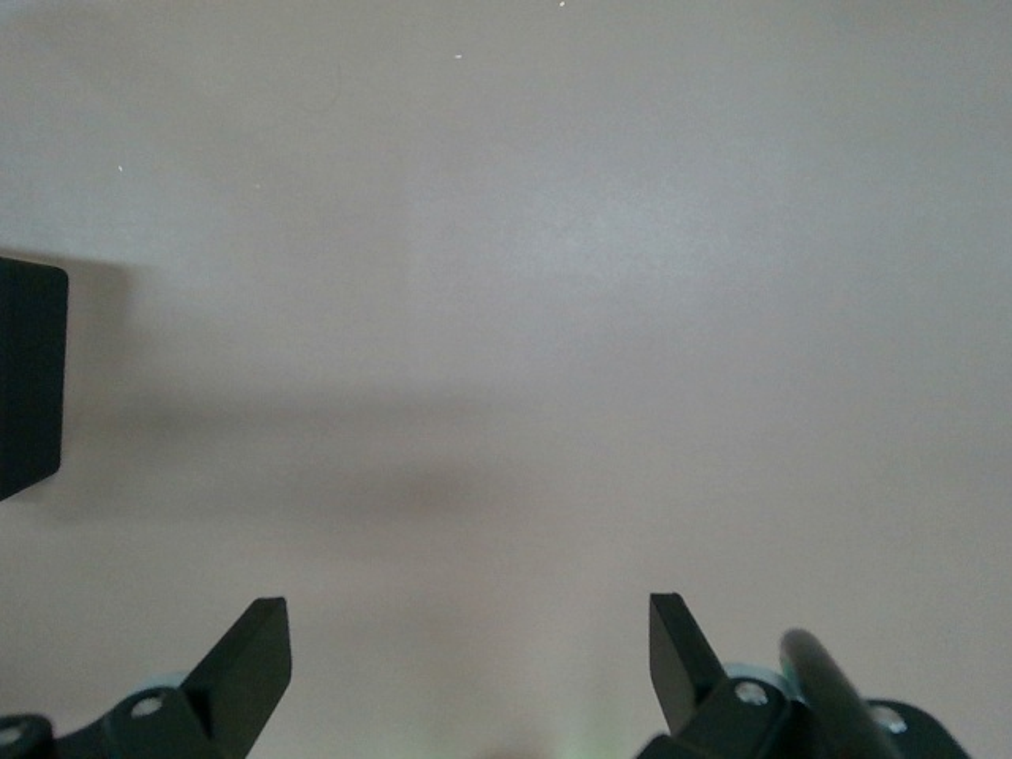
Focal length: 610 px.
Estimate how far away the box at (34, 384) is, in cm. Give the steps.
Actual size ≈ 22.3 cm
Opposite edges: (34, 263), (34, 484)
Size in pixels = 484 - 263 = 221 px
Distance from the camera = focal length · actual size / size in pixels = 610 · 22.3 / 221 = 61.6 cm
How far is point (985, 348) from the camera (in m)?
0.636
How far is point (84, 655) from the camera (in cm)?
69.4
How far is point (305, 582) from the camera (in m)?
0.680
